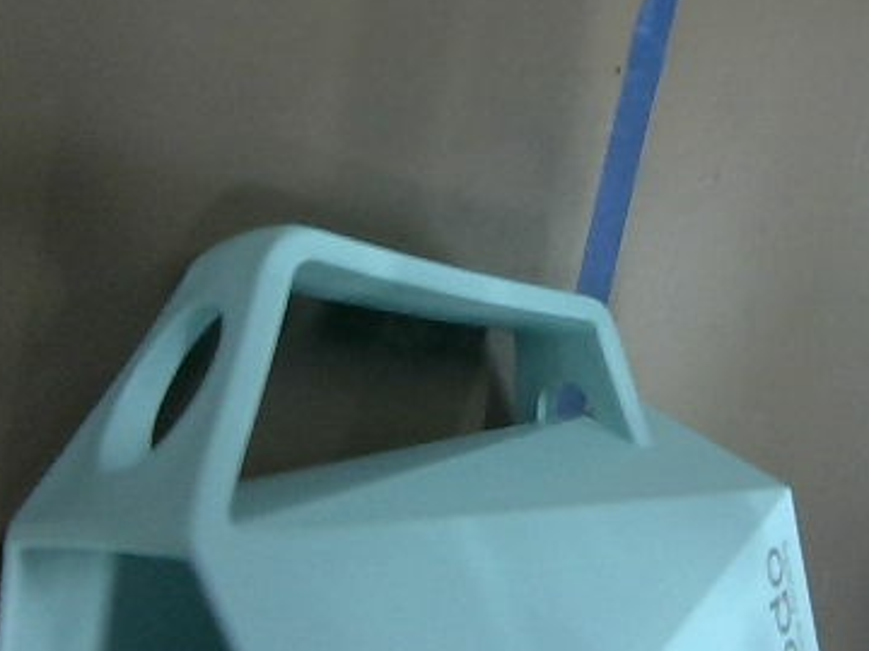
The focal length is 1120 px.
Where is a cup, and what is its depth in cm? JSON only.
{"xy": [498, 601], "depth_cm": 13.3}
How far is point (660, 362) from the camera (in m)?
0.239
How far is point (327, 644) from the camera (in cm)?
11.5
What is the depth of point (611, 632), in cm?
14.1
